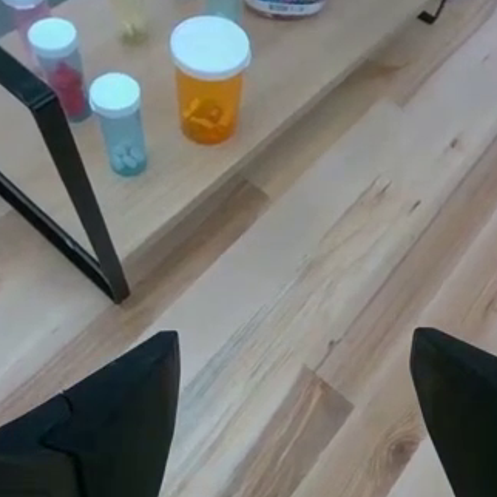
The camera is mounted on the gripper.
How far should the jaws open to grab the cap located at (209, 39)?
A grasp on the cap located at (209, 39) requires a jaw opening of about 4.4 centimetres.
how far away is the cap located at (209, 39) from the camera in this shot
The camera sees the cap located at (209, 39) at a depth of 28.5 centimetres.
